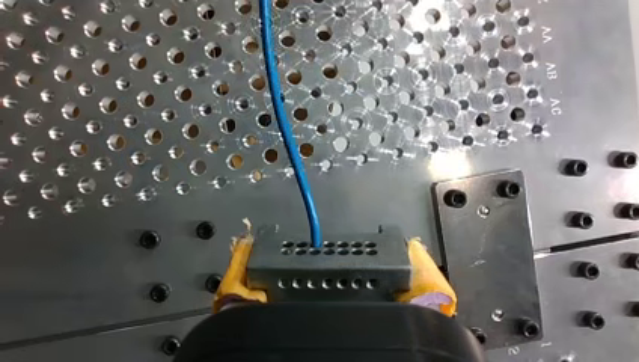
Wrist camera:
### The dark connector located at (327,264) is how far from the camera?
11 cm.

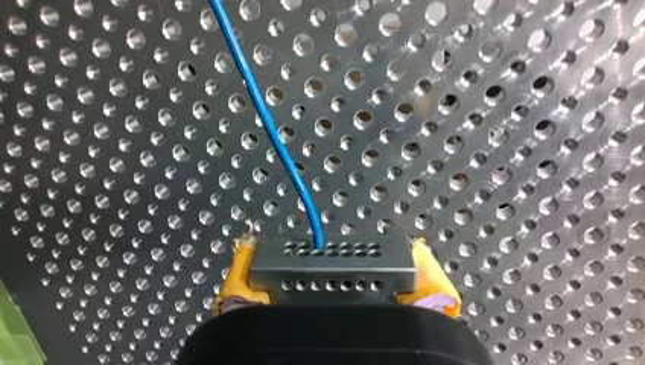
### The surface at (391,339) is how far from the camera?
8 cm.

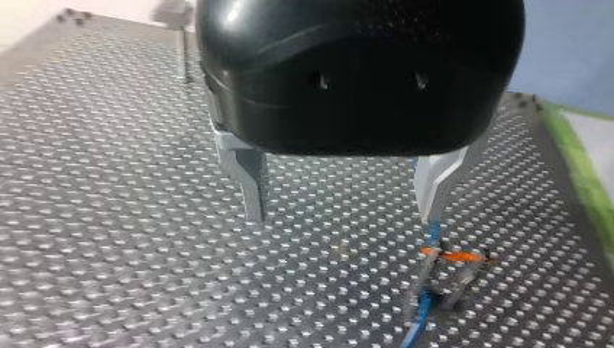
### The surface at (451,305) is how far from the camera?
27 cm.

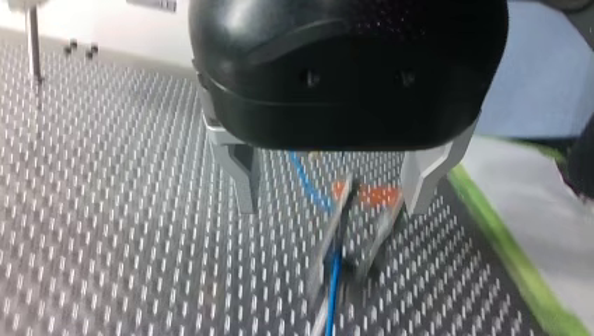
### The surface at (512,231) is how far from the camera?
53 cm.

